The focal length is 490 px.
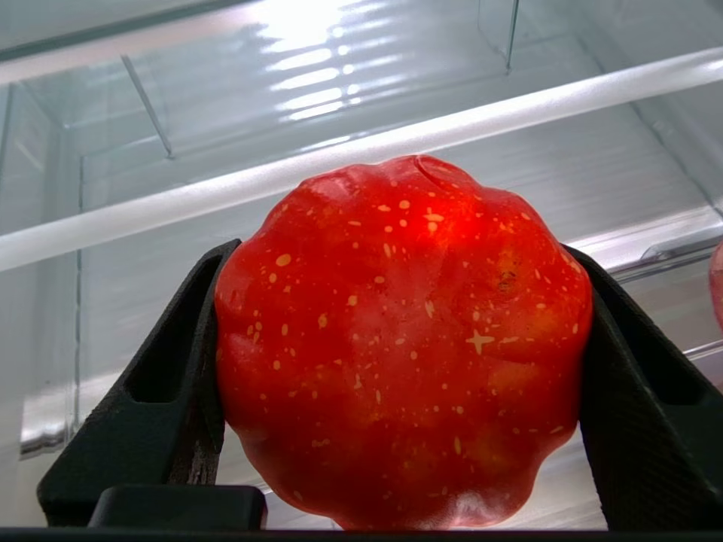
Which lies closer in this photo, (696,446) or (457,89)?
(696,446)

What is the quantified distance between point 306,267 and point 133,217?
0.186 m

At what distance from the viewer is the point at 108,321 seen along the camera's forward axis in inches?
10.19

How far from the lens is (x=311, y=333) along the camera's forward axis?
77 mm

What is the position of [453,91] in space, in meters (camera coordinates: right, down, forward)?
(0.067, -0.132, 0.359)

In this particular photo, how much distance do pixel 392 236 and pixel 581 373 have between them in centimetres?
4.4

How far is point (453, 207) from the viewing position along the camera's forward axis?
0.084 metres

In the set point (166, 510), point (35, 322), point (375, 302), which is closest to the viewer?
point (166, 510)

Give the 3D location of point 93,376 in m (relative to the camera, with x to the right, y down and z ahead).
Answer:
(-0.144, 0.057, 0.258)

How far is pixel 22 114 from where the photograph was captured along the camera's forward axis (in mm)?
304

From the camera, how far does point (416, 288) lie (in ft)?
0.261

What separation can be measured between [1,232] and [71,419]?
4.26 inches

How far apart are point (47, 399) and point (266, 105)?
0.236 metres

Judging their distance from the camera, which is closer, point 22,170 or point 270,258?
point 270,258

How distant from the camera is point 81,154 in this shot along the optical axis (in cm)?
33.4

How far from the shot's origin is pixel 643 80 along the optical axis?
0.797 ft

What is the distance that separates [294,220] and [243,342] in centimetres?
2.3

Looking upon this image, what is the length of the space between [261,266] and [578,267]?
5.8cm

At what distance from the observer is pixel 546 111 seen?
0.787ft

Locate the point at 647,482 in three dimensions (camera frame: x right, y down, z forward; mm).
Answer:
(43, 32, 72)

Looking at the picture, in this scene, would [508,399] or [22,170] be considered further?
[22,170]

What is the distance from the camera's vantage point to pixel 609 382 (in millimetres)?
82

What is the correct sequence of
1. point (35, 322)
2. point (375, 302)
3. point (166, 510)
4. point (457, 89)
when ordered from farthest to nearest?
1. point (457, 89)
2. point (35, 322)
3. point (375, 302)
4. point (166, 510)
